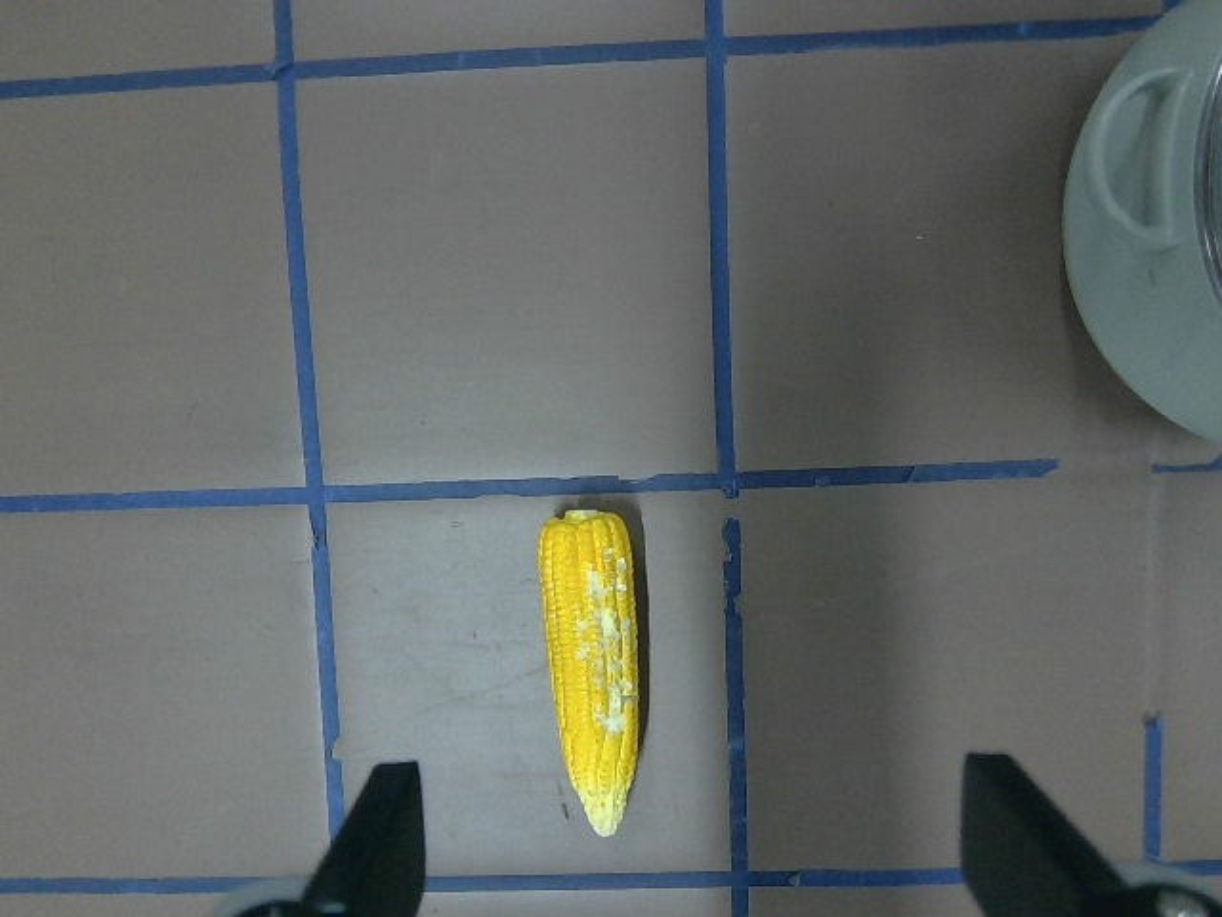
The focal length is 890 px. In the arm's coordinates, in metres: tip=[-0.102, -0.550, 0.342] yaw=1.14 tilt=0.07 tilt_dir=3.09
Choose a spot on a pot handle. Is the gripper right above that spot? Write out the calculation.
Pot handle: at (1148, 218)
Where the gripper would land: (660, 533)
Gap right in the picture ≈ 0.210 m
Gap up in the picture ≈ 0.146 m
Picture right, in the arm's axes = (cos(yaw), sin(yaw)) = (cos(1.14), sin(1.14)) = (0.418, 0.909)
Picture up, in the arm's axes = (-sin(yaw), cos(yaw)) = (-0.909, 0.418)
Move = gap right * picture right + gap up * picture up = 0.210 * (0.418, 0.909) + 0.146 * (-0.909, 0.418) = (-0.045, 0.252) m
Target = tip + move = (-0.102, -0.550) + (-0.045, 0.252) = (-0.147, -0.298) m
Distance to move = sqrt((-0.045)^2 + 0.252^2) = 0.256 m
Lined up (within 0.02 m)? 0.256 >= 0.02, so no
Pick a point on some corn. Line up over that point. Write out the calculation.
Corn: at (583, 545)
Where the gripper would land: (660, 533)
Gap right in the picture ≈ -0.042 m
Gap up in the picture ≈ 0.000 m
Picture right, in the arm's axes = (cos(yaw), sin(yaw)) = (cos(1.14), sin(1.14)) = (0.418, 0.909)
Picture up, in the arm's axes = (-sin(yaw), cos(yaw)) = (-0.909, 0.418)
Move = gap right * picture right + gap up * picture up = -0.042 * (0.418, 0.909) + 0.000 * (-0.909, 0.418) = (-0.018, -0.038) m
Target = tip + move = (-0.102, -0.550) + (-0.018, -0.038) = (-0.120, -0.588) m
Distance to move = sqrt((-0.018)^2 + (-0.038)^2) = 0.042 m
Lined up before moving (within 0.02 m)? 0.042 >= 0.02, so no
